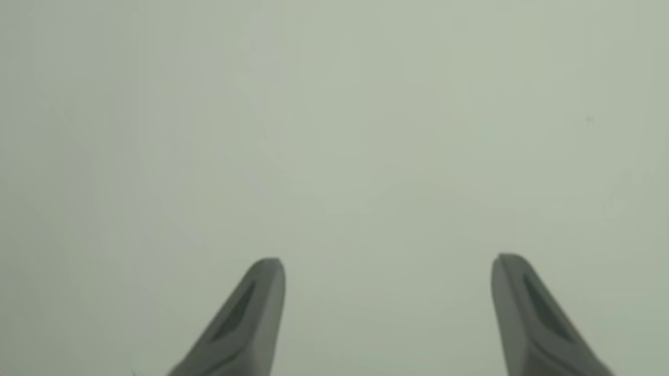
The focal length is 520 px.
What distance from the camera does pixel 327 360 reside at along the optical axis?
657 mm

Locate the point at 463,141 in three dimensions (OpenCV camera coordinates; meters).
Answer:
(0.146, -0.051, 0.592)

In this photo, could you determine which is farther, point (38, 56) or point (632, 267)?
point (38, 56)

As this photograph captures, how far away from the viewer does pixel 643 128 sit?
21.68 inches

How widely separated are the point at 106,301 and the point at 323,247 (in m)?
0.320

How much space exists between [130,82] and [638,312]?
661 mm

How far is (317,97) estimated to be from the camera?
62.3 cm

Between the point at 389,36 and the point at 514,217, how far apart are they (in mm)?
242

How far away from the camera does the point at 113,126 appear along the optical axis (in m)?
0.679

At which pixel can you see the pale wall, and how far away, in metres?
(423, 67), 0.594 metres

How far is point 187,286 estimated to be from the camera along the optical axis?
2.247 feet

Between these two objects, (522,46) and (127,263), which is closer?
(522,46)

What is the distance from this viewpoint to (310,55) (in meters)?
0.620

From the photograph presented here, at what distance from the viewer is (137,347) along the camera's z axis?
0.712 m

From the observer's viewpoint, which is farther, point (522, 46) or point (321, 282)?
point (321, 282)

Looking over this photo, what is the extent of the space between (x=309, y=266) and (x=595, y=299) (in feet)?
1.132

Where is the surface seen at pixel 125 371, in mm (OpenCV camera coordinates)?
(-299, 259, 721)

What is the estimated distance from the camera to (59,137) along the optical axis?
2.288 ft
